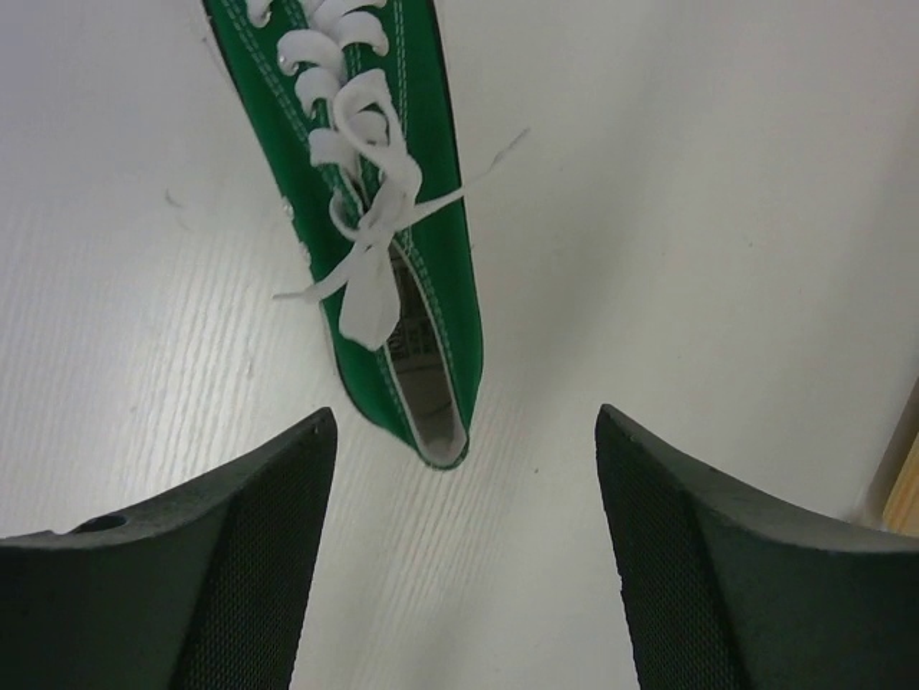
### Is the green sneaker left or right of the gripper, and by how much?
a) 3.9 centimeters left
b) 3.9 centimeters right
a

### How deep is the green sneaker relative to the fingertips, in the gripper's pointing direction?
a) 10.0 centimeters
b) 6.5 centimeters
a

